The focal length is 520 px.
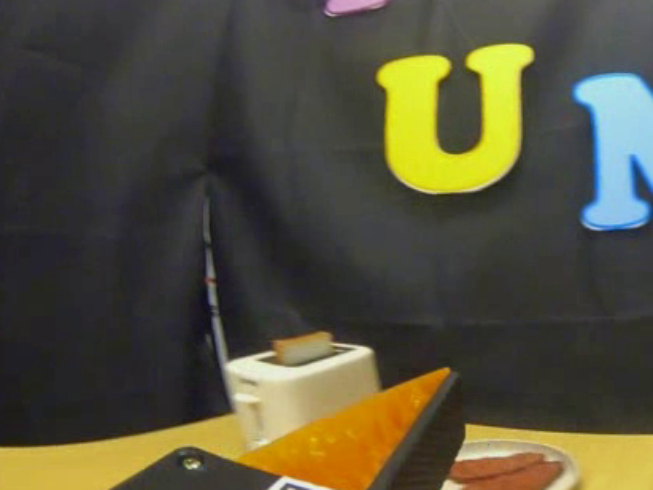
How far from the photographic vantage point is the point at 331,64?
1.05 meters

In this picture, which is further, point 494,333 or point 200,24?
point 200,24

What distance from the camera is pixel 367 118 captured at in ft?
3.22

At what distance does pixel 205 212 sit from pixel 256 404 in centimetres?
64.6

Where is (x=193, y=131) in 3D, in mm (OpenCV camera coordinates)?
(-321, -261, 1136)

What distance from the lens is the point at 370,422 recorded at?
130 mm

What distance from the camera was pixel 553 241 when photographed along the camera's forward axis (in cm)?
76.0

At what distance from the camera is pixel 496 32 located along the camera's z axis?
2.766 feet

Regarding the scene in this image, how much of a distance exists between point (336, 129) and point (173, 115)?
0.38 metres

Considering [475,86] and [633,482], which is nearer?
[633,482]

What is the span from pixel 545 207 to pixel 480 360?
0.31 m

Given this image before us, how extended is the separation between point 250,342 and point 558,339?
0.65 m

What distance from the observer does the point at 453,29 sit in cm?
89.5

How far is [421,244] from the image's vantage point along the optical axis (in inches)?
35.20

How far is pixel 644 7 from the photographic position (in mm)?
680

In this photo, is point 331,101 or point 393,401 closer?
point 393,401

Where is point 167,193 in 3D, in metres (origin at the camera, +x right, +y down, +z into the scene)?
(-0.357, -0.105, 1.094)
